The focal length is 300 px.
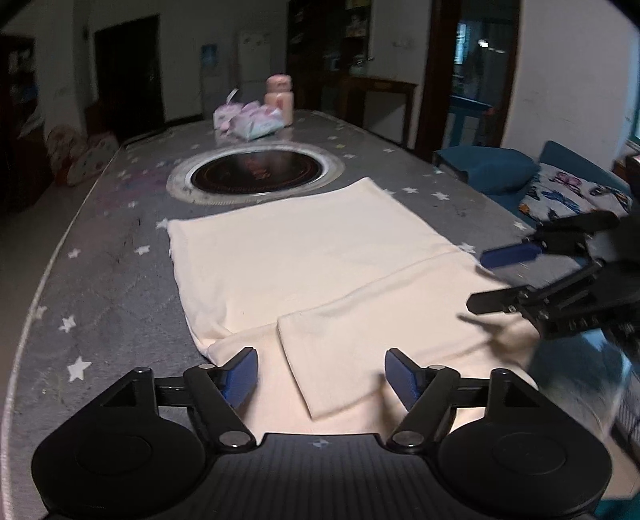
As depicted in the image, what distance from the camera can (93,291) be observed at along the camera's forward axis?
24.5 centimetres

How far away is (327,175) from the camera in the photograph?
471 mm

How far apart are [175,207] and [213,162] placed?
203 mm

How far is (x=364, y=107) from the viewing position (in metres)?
2.814

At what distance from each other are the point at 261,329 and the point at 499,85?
163.44 inches

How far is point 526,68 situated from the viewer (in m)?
1.161

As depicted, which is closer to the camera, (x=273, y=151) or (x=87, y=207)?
(x=87, y=207)

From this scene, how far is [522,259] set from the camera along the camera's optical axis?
0.692ft

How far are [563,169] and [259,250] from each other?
1.717 metres

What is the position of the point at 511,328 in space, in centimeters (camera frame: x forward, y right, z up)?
(21.5, 16.2, -4.0)

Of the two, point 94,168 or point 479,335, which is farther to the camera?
point 94,168

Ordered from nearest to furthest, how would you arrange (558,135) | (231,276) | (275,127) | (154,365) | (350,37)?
(154,365) < (231,276) < (275,127) < (558,135) < (350,37)

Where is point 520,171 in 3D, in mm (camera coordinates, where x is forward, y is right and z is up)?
(1210, 1025, 567)

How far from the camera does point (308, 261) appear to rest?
0.922 ft

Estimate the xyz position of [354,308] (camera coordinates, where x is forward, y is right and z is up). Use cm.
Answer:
(22.4, 2.4, -2.1)

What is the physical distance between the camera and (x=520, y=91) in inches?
51.06

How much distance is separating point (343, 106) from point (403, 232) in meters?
2.132

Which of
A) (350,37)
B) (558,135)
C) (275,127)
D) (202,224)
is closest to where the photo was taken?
(202,224)

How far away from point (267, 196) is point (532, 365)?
380 mm

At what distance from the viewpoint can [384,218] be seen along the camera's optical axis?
346 millimetres

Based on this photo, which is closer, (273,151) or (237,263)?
(237,263)

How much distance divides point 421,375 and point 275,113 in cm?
72.9

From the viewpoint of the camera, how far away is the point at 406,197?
1.366 feet
